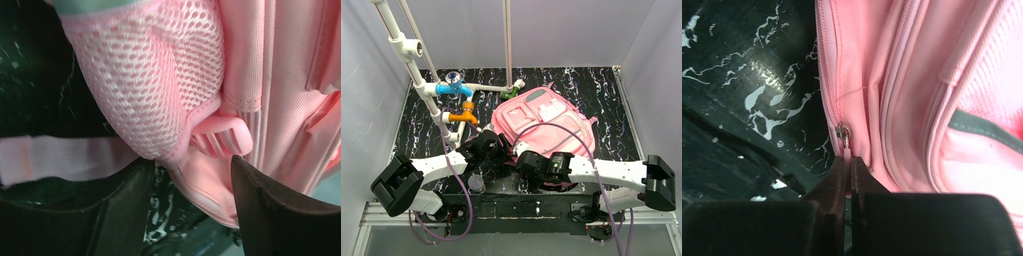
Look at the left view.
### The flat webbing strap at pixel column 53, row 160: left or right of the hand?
left

